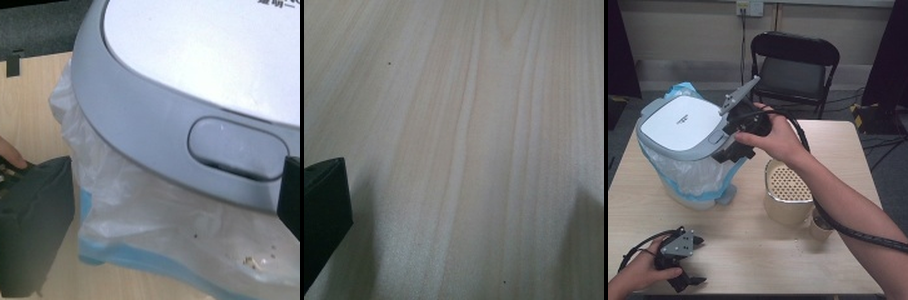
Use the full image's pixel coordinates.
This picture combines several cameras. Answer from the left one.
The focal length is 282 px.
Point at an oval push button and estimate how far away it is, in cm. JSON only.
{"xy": [237, 147], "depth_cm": 11.4}
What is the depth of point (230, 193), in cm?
11.1
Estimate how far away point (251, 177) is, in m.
0.11
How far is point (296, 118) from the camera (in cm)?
11.9
